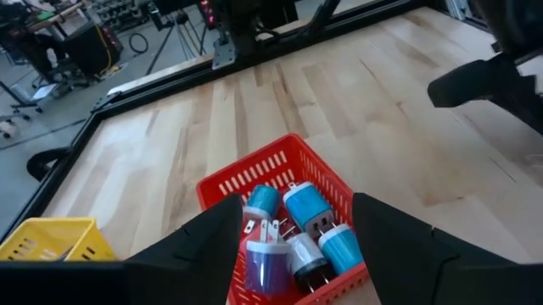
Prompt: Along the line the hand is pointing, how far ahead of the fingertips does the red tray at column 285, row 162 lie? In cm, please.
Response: 17.8

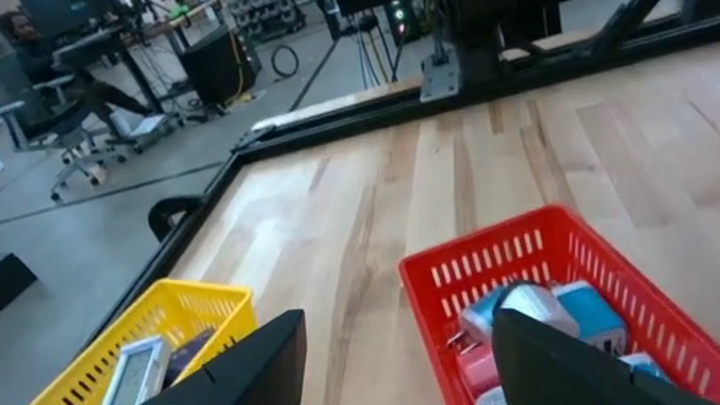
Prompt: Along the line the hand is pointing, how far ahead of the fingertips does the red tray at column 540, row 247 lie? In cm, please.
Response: 19.4

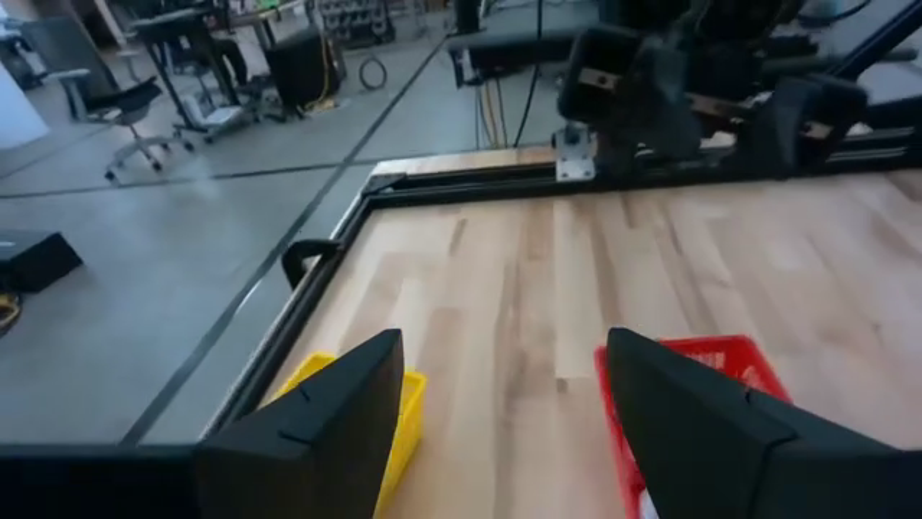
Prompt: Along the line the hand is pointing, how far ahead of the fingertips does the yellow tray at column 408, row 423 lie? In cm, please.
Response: 18.2

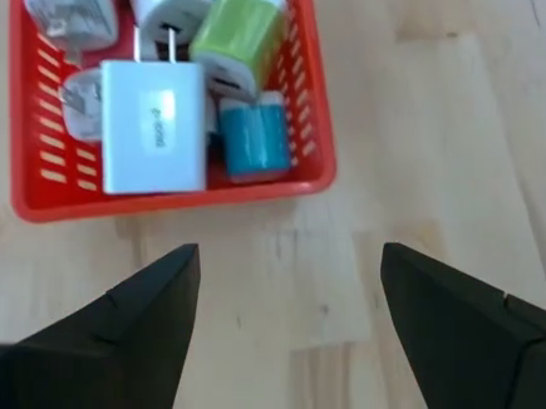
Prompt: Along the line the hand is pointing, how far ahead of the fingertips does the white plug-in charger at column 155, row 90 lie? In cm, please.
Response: 4.2

